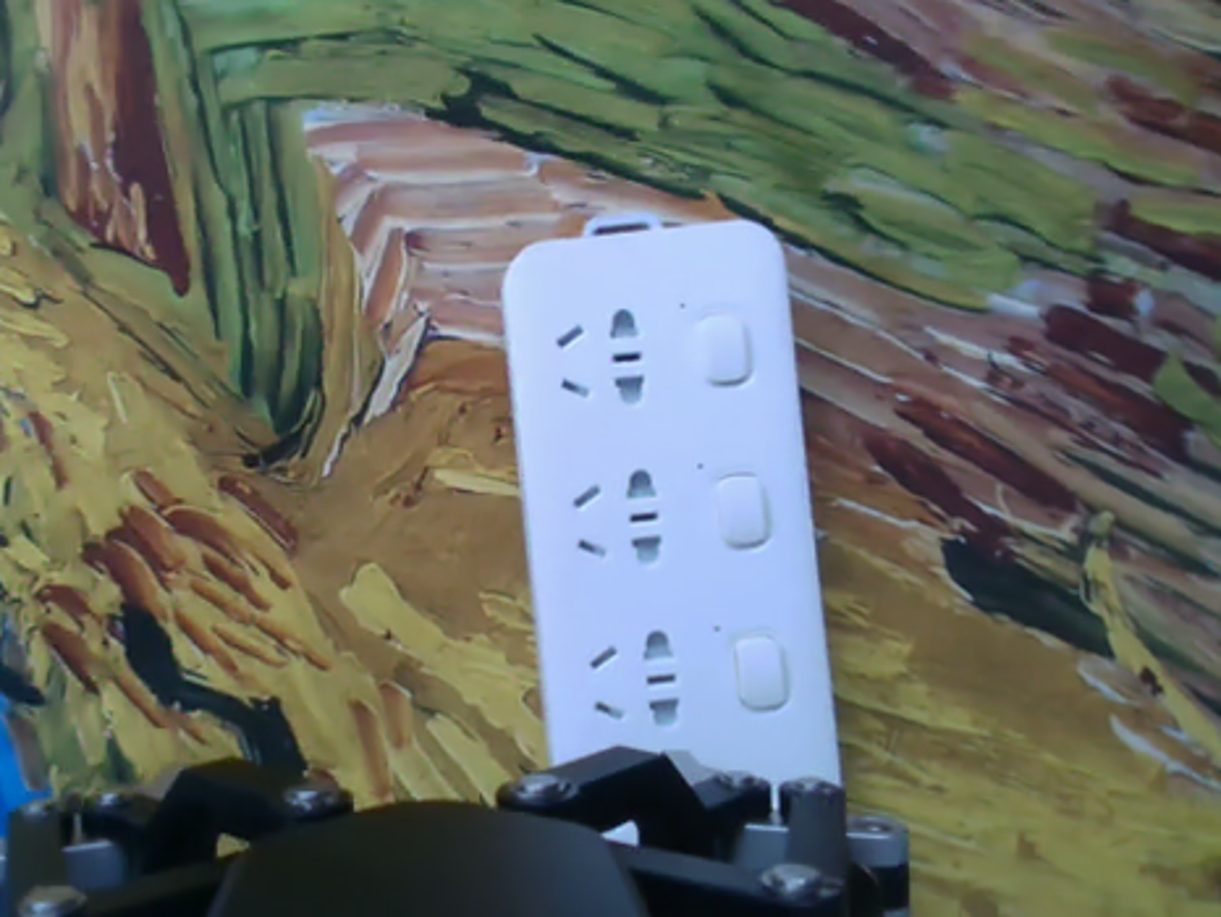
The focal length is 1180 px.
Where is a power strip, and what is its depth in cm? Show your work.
Location: (674, 499)
Endpoints: (524, 530), (810, 498)
Size in the image = sqrt((810 - 524)^2 + (530 - 498)^2) = 288 px
Real size: about 7.4 cm
Distance from the camera = focal length * real size / size in the image = 1180 * 7.4 / 288 = 30.3 cm
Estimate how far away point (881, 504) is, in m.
0.331
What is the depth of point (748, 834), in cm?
14.8
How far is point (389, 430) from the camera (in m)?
0.333
